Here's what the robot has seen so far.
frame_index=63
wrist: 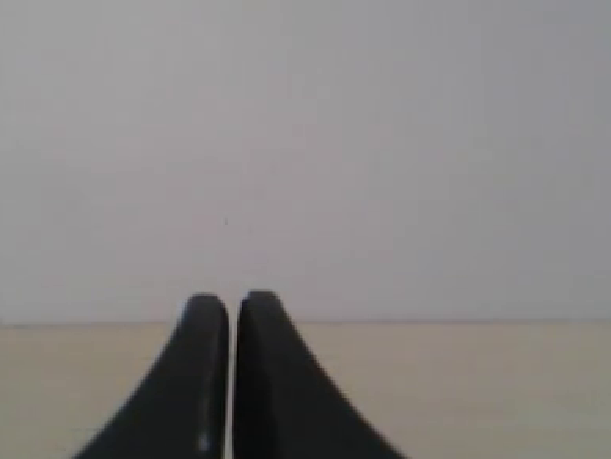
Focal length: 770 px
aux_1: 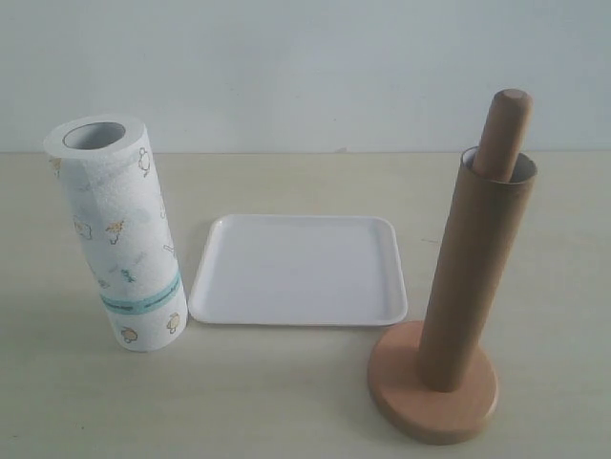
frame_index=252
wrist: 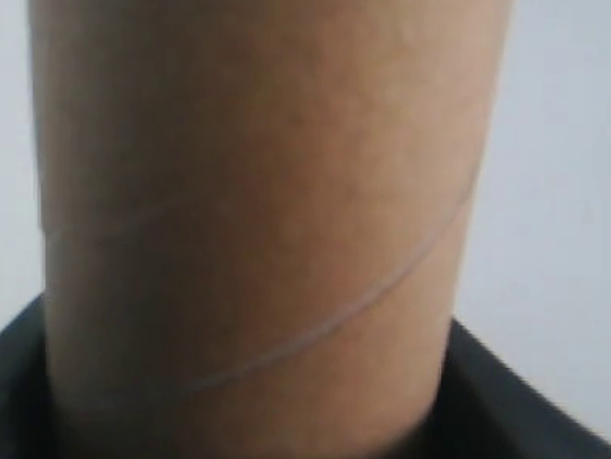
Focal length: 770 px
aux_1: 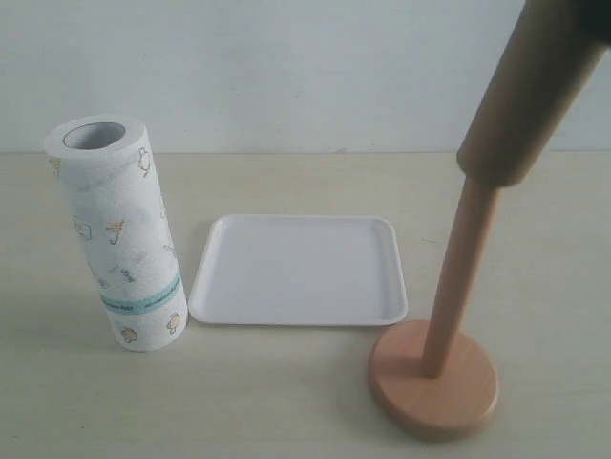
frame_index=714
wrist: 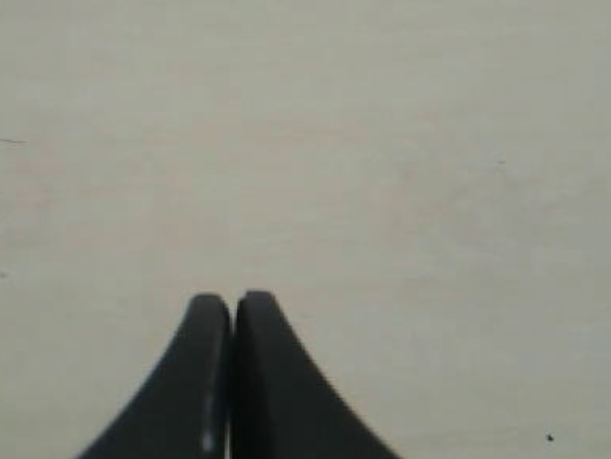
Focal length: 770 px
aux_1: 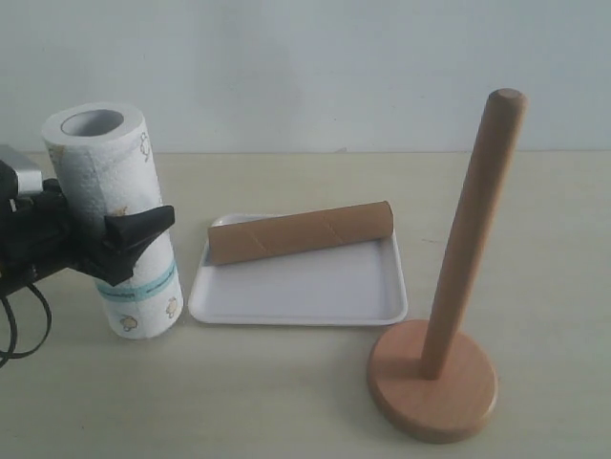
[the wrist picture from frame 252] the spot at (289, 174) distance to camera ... 6.2 cm
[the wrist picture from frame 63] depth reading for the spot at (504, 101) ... 59.5 cm
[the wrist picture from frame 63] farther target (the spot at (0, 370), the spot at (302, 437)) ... the spot at (0, 370)
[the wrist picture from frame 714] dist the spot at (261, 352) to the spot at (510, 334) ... 26.7 cm
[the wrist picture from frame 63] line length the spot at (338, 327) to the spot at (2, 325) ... 29.3 cm
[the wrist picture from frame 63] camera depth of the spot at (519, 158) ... 61.8 cm
